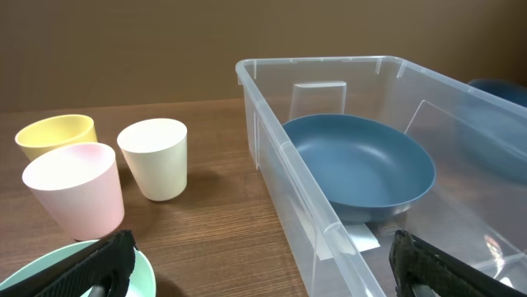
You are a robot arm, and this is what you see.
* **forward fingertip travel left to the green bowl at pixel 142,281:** 79 mm
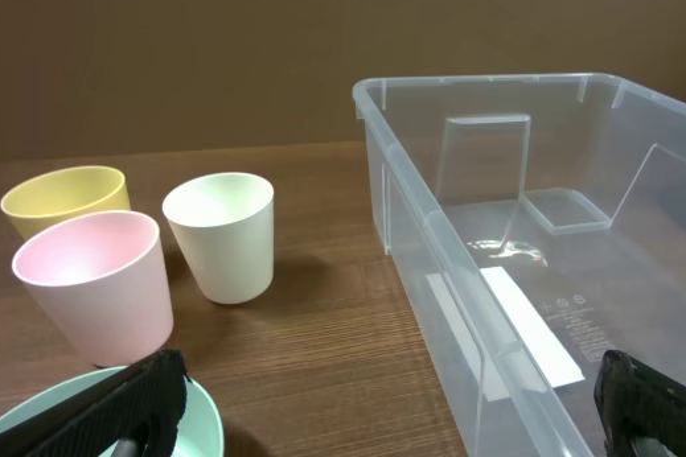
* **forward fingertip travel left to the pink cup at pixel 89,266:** 170 mm
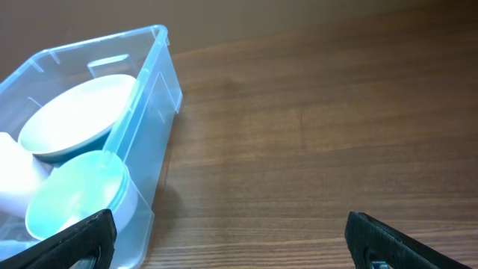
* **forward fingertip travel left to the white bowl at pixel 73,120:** 326 mm
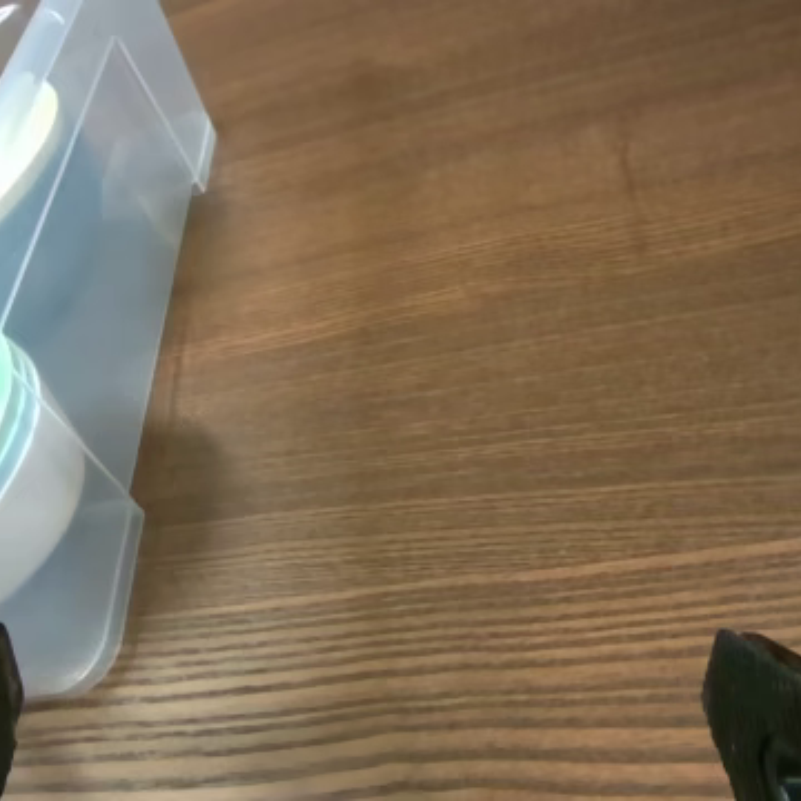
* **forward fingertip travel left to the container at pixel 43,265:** 177 mm
